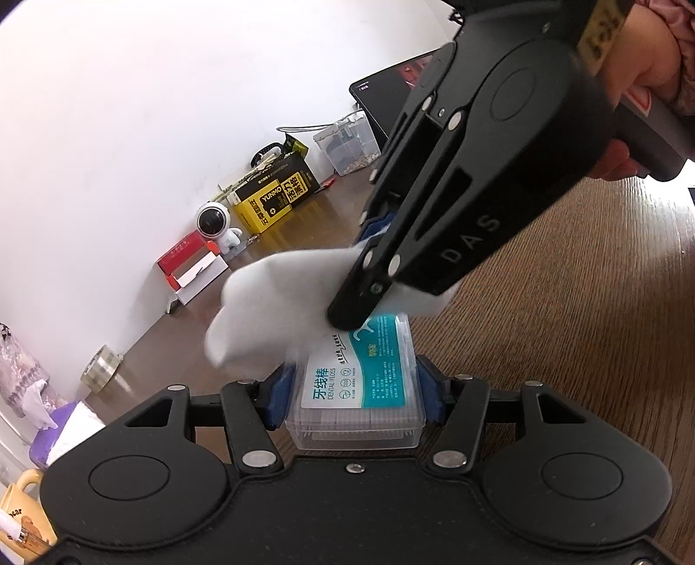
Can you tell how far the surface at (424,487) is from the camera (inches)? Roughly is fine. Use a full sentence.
From the lens, the surface at (424,487) is about 2 inches away.

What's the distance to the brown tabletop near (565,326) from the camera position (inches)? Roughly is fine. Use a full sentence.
Along the camera's viewing axis, the brown tabletop near (565,326) is 6 inches out.

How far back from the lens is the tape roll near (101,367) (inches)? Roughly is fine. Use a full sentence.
By my estimate, the tape roll near (101,367) is 21 inches from the camera.

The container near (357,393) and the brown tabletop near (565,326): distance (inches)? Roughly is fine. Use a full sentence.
Going straight from the container near (357,393) to the brown tabletop near (565,326) covers 4 inches.

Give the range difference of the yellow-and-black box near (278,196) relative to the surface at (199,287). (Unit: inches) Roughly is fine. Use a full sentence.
Relative to the surface at (199,287), the yellow-and-black box near (278,196) is further back by 5 inches.

